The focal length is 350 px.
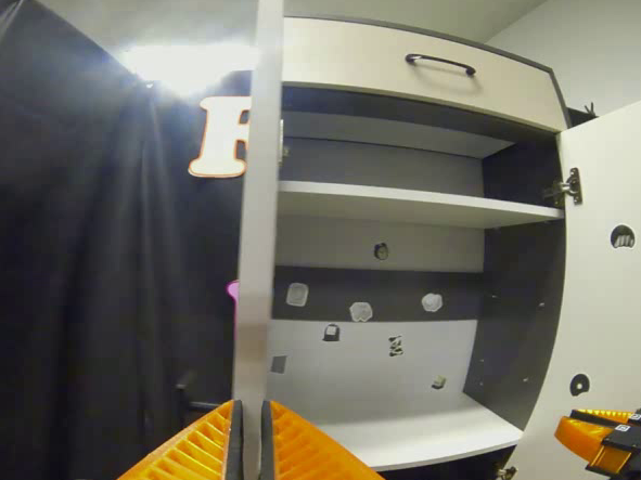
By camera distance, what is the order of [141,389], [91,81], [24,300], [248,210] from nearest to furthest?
[248,210] → [24,300] → [91,81] → [141,389]

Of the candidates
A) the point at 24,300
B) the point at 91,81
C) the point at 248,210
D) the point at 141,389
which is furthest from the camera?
the point at 141,389

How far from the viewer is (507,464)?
17.45 inches

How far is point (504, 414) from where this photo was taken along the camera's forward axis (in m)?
0.539

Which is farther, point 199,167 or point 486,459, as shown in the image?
point 199,167

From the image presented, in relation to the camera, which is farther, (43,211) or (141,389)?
(141,389)

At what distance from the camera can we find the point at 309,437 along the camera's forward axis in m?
0.103

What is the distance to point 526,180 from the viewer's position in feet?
1.888

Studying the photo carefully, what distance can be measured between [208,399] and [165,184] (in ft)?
2.580

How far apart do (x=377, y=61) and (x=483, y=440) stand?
2.328 feet

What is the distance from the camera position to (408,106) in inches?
18.09

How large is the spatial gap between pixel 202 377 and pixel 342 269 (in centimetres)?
63.0

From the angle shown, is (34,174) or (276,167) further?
(34,174)

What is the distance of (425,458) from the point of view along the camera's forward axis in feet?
1.432

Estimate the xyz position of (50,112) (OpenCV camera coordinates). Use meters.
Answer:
(-0.543, -0.317, 0.514)

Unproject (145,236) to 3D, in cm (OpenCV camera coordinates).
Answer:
(-51.7, -1.4, 94.0)

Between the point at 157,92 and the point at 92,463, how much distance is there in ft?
4.430

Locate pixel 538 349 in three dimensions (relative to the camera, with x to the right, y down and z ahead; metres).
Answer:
(0.395, 0.207, 0.498)

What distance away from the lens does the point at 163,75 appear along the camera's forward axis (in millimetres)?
1009

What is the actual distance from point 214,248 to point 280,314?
0.414 metres

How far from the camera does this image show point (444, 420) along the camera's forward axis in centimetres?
57.8

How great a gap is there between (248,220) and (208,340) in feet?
3.096

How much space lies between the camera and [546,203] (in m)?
0.518
